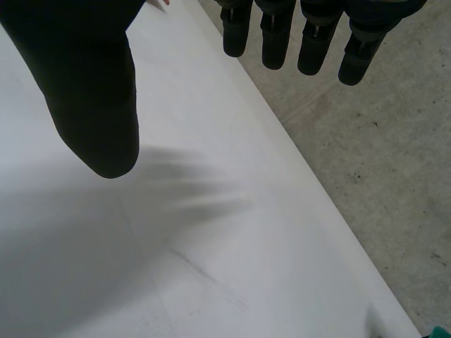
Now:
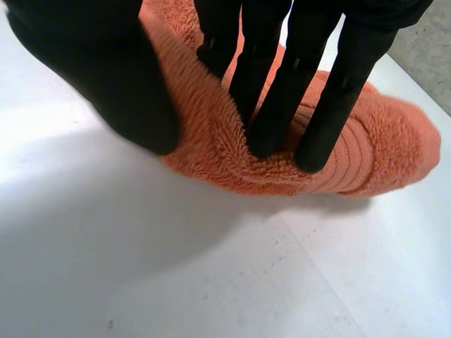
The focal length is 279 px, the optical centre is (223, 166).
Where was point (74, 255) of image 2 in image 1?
out of view
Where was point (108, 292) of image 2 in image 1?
out of view
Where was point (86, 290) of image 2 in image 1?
out of view
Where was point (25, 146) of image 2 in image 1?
out of view
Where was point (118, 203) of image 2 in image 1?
out of view
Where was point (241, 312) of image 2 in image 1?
out of view
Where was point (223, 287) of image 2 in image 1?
out of view
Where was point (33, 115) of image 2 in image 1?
out of view
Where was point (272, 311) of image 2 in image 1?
out of view
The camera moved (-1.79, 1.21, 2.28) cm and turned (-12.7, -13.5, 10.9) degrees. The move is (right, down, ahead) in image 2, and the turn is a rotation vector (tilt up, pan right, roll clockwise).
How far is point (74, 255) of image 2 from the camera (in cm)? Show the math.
Match in image 1: out of view, so can't triangulate
Depth ≈ 10.2 cm
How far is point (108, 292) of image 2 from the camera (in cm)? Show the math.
Match in image 1: out of view, so can't triangulate
Depth ≈ 10.1 cm
